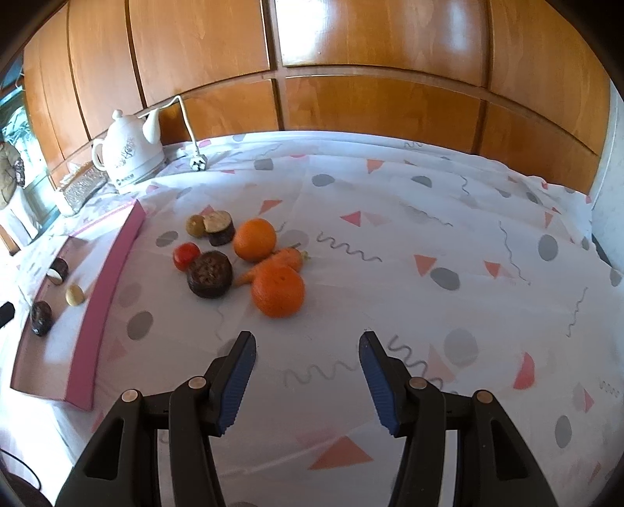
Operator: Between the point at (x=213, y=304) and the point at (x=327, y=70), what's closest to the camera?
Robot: I'd say the point at (x=213, y=304).
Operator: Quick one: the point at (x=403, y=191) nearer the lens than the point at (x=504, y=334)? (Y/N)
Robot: N
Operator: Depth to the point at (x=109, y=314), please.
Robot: The depth is 17.9 cm.
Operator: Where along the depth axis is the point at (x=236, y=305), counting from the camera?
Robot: The camera is 18.5 cm from the point at (x=236, y=305).
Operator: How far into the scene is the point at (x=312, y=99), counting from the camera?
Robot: The camera is 35.6 cm from the point at (x=312, y=99).
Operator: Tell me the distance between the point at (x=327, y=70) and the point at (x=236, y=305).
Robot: About 40.8 cm, straight-line.
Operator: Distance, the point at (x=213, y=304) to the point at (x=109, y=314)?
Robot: About 12.4 cm, straight-line.
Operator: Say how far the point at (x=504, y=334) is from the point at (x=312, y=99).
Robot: ~45.1 cm
